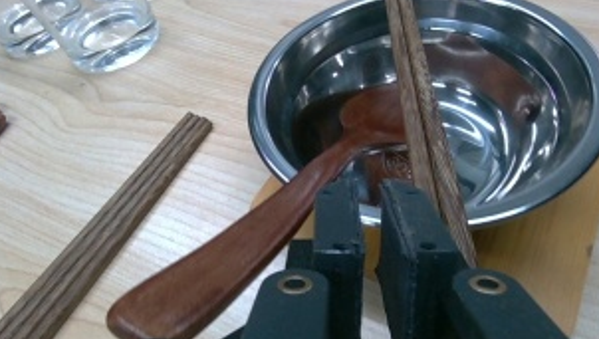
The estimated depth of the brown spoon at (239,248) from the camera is 10.6 centimetres.
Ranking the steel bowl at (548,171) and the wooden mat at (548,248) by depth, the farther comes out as the wooden mat.
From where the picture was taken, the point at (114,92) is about 28.5 centimetres away.
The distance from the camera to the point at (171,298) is 7.3 centimetres.
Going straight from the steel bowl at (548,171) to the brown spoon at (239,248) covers 10.6 centimetres.
